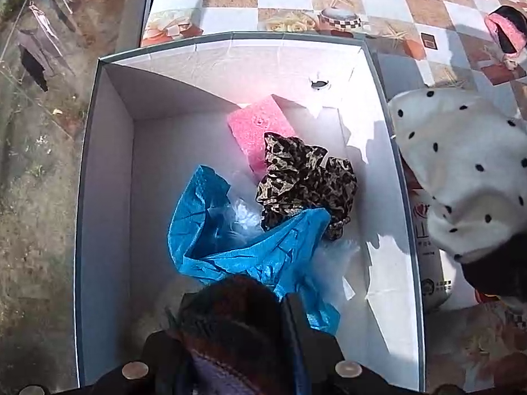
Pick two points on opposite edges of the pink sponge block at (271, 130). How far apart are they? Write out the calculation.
True span ≈ 4.7 cm
Opposite edges: (240, 147), (288, 122)
Span in the image = √((288 − 240)² + (147 − 122)²) = 54 px
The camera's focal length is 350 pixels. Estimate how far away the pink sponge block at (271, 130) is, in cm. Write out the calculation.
Distance from the camera = focal length × true span ÷ span in the image = 350 × 4.7 ÷ 54 = 30.5 cm
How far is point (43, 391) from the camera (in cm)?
6.7
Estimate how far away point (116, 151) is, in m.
0.265
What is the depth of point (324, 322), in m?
0.213
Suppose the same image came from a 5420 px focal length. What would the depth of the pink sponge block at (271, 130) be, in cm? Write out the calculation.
Distance from the camera = focal length × true span ÷ span in the image = 5420 × 4.7 ÷ 54 = 471.7 cm
